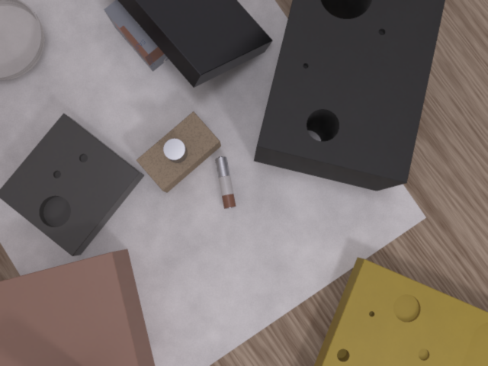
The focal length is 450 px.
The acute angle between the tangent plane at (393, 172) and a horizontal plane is 0 deg.
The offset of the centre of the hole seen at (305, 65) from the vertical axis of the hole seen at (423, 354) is 24 centimetres.
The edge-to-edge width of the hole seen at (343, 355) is 1 centimetre.
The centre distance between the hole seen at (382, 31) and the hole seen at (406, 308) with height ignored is 21 centimetres.
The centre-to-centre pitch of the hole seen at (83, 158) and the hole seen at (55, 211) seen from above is 5 centimetres.
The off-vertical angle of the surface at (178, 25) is 55 deg.
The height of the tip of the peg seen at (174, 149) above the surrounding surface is 2 centimetres.
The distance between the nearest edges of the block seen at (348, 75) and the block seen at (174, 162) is 3 centimetres.
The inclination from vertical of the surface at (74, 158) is 90 deg.
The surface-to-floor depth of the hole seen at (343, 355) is 1 centimetre.
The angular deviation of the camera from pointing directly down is 6 deg.
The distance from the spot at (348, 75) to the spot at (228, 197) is 14 centimetres.
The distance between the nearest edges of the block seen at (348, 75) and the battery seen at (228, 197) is 2 centimetres.
